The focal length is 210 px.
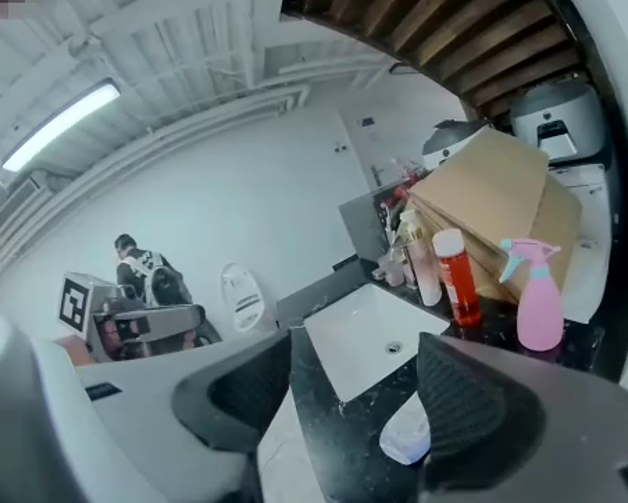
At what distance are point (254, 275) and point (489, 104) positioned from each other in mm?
3519

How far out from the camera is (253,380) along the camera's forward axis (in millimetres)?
73

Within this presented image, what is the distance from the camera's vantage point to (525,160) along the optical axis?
398 mm

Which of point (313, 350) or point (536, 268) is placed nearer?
point (536, 268)

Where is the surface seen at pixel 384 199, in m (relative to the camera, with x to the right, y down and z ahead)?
(0.343, -0.256, 0.966)

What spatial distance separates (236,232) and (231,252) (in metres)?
0.236

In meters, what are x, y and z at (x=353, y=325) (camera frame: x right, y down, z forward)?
(0.137, 0.272, 0.737)

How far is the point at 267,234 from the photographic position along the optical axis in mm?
2544

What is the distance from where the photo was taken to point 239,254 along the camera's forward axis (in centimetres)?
248.6

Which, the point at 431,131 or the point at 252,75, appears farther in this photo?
the point at 431,131

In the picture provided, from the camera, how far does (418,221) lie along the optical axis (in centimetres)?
46.6

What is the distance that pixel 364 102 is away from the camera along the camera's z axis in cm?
267.9

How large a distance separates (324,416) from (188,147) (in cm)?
287.9

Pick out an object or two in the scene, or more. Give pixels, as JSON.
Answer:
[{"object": "bottle", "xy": [403, 432]}]

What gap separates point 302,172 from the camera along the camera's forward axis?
2.579 m

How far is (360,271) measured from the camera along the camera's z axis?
97.6 centimetres

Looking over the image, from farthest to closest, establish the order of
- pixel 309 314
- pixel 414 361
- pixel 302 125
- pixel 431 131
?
pixel 431 131
pixel 302 125
pixel 309 314
pixel 414 361

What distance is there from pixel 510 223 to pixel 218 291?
2.688 meters
